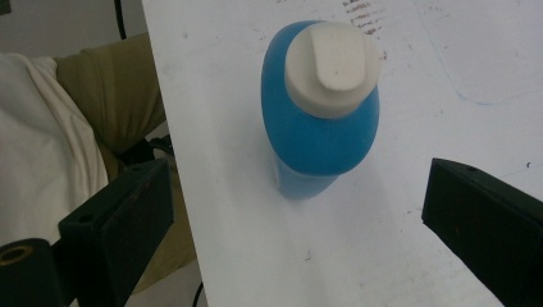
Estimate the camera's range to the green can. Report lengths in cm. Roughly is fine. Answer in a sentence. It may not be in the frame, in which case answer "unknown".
unknown
Which is farther from the spot the photo was taken from, the surface at 363,206 or the bottle? Answer in a sentence. It may not be in the frame, in which case answer "unknown".
The farther one is the surface at 363,206.
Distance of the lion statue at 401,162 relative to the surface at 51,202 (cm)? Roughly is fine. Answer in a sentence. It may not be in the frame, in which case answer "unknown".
unknown
Could you estimate how far the surface at 436,105 is from the camera (cm)? Roughly is fine. Answer in a sentence.
It's about 29 centimetres away.
